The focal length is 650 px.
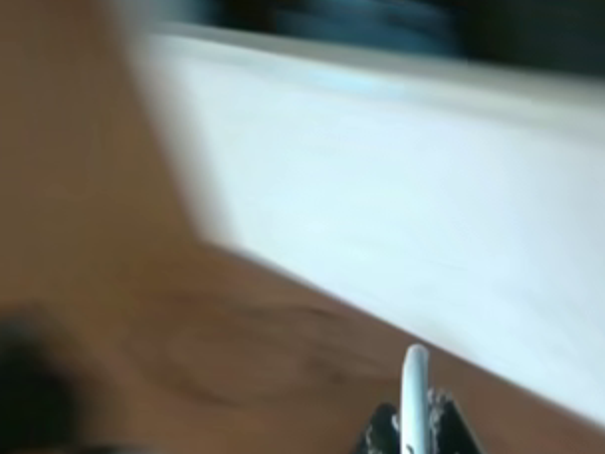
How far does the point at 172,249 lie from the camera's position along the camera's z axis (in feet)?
3.754

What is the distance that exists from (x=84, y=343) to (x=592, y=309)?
0.745 m

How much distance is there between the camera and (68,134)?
970 mm

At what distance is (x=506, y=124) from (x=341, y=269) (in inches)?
14.78

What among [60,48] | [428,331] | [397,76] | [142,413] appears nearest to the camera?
[397,76]

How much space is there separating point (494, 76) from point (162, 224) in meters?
0.704

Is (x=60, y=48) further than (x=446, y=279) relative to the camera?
Yes

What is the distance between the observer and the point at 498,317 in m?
0.696

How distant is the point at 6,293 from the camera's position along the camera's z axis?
974 mm

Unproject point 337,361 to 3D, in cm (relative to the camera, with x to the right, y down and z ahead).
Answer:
(4.8, 17.5, 84.6)

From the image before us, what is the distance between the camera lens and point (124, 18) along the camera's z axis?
3.086ft

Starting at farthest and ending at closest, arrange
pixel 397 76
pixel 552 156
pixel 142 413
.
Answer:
pixel 142 413, pixel 397 76, pixel 552 156

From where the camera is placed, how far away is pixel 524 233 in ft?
1.981

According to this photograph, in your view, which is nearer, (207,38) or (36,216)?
(207,38)

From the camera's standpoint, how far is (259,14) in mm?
758

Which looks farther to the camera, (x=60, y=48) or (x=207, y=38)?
(x=60, y=48)

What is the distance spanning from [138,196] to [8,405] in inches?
29.93

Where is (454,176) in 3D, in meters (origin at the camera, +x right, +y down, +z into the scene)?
(0.152, -0.050, 0.627)

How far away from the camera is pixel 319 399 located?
801mm

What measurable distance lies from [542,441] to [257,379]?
371mm

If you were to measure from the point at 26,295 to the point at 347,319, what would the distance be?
18.35 inches

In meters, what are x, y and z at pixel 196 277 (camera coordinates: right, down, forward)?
(-0.168, 0.083, 1.087)

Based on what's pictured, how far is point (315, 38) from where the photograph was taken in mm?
716
